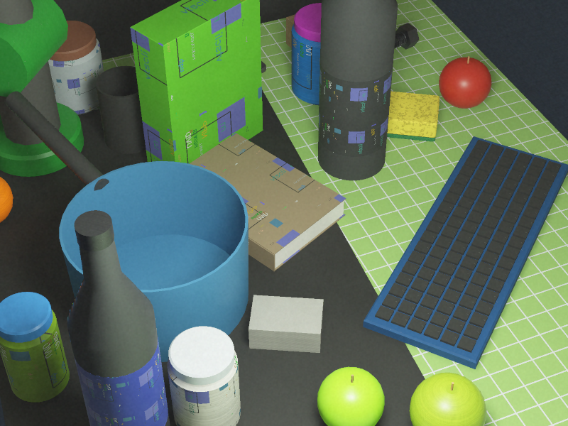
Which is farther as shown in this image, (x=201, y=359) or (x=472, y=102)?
(x=472, y=102)

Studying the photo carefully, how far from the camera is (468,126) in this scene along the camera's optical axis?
138.0cm

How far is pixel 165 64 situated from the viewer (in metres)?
1.17

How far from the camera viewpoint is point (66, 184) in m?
1.30

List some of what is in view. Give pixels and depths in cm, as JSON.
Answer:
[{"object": "box", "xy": [198, 76], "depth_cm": 122.0}, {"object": "block", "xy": [286, 324], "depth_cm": 108.6}]

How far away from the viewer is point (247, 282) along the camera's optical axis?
3.697 ft

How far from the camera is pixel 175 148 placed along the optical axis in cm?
125.5

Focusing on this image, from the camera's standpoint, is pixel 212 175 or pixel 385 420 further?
pixel 212 175

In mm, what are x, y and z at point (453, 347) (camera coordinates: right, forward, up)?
(181, 1084, -143)

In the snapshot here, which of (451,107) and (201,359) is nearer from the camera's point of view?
(201,359)

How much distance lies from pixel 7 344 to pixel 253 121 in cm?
49.5

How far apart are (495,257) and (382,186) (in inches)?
7.38

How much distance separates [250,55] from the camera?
1.27 meters

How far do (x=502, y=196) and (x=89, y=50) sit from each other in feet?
1.87

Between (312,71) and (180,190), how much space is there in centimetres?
30.1

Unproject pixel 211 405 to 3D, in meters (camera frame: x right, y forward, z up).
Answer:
(-0.070, 0.972, -0.184)

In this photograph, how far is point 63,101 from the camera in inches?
54.32

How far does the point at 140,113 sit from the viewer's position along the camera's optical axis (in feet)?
4.29
